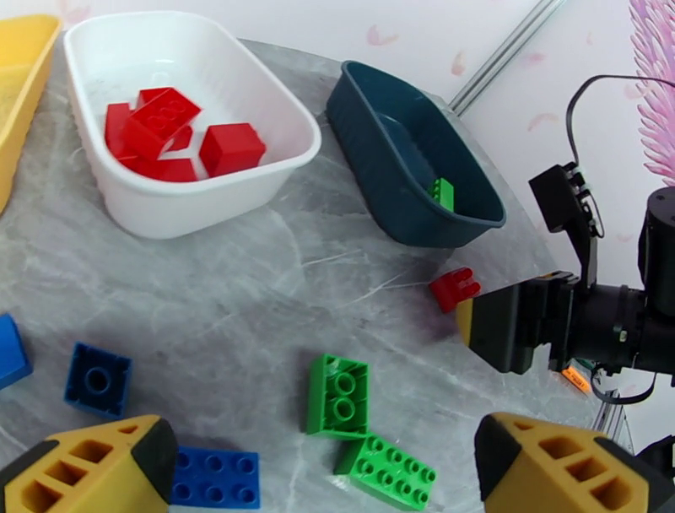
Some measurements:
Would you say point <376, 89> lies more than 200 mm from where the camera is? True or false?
True.

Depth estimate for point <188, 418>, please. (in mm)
Point <188, 418> sits about 167 mm away.

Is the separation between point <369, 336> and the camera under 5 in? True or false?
False.

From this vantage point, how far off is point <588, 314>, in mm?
189 mm or so.

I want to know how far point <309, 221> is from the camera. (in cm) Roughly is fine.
It's roughly 29 cm from the lens.

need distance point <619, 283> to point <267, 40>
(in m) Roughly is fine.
0.76 m

